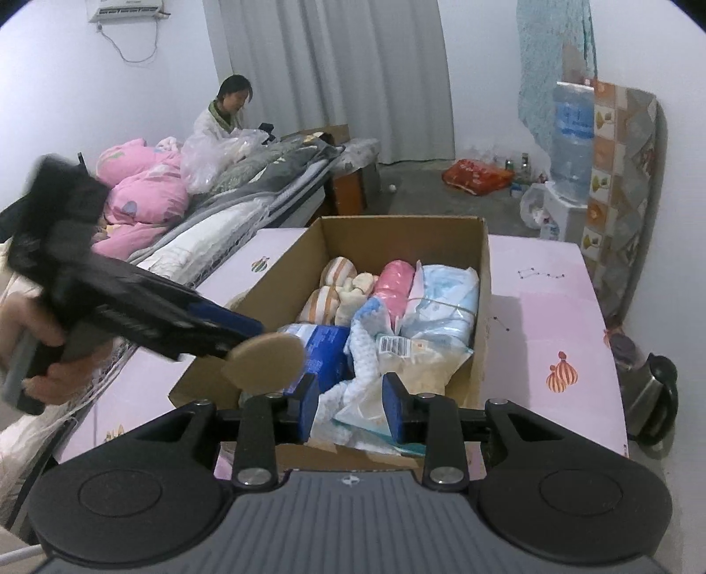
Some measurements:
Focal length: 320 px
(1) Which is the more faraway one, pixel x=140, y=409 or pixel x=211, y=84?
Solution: pixel x=211, y=84
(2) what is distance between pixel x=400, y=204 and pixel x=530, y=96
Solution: about 124 centimeters
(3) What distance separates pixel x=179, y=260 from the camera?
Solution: about 56 centimeters
